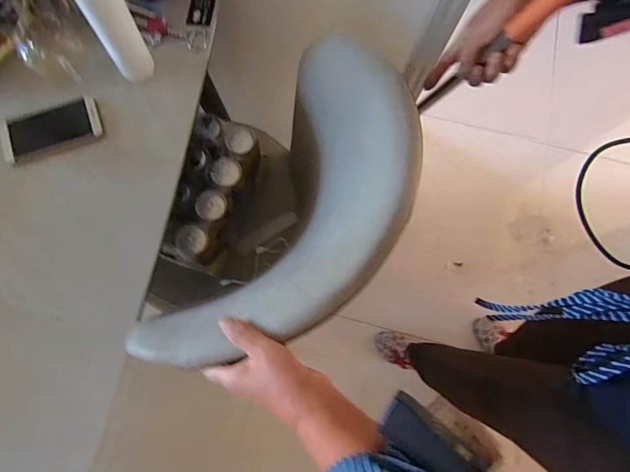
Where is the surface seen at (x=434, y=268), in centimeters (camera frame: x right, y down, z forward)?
(38.5, 10.6, 126.5)

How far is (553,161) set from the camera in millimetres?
1432

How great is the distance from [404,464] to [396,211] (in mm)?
220

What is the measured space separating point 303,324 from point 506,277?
1.096 m

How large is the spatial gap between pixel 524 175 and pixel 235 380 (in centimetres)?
143.1

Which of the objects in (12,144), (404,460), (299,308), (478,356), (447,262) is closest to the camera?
(404,460)

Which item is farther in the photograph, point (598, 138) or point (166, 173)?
point (598, 138)

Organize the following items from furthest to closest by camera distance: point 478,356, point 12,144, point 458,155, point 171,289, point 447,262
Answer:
point 458,155
point 447,262
point 478,356
point 171,289
point 12,144

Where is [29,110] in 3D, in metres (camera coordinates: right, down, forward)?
(-0.424, -0.186, 0.545)

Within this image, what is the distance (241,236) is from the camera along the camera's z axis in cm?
80.5

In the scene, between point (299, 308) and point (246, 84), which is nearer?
point (299, 308)

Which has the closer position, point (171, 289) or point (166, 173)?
point (166, 173)

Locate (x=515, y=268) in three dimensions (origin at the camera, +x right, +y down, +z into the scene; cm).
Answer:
(64.8, 10.6, 127.7)

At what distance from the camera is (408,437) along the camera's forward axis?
0.936 ft

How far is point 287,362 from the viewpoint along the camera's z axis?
34.4cm

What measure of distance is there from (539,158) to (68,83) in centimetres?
147.6

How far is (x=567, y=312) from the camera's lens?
0.313 metres

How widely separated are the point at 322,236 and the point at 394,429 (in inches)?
9.50

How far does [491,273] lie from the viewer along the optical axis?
1269 mm

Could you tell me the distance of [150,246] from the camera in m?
0.555

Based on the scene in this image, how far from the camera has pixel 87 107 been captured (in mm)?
547

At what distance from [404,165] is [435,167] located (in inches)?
44.18

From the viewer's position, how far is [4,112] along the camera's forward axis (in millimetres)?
542
